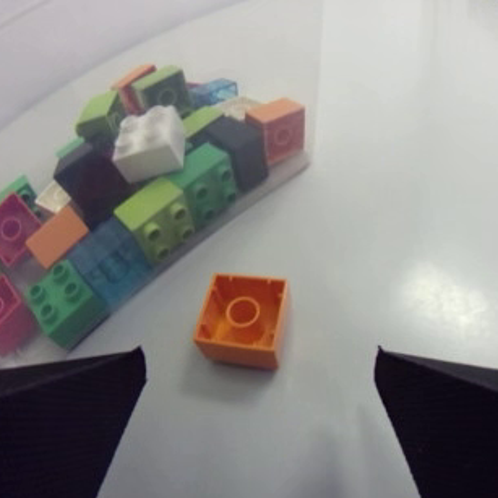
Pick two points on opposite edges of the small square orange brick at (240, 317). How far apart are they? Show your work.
Actual size ≈ 3.5 cm
Opposite edges: (235, 364), (245, 277)
Size in the image = √((245 - 235)² + (364 - 277)²) = 88 px
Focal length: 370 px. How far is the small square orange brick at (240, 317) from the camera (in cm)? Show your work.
Distance = focal length × actual size / size in the image = 370 × 3.5 / 88 = 14.7 cm
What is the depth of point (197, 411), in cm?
14.0
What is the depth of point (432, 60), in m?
0.303
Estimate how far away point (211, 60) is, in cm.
12.6
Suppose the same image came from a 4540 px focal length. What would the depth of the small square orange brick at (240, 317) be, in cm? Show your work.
Distance = focal length × actual size / size in the image = 4540 × 3.5 / 88 = 180.6 cm
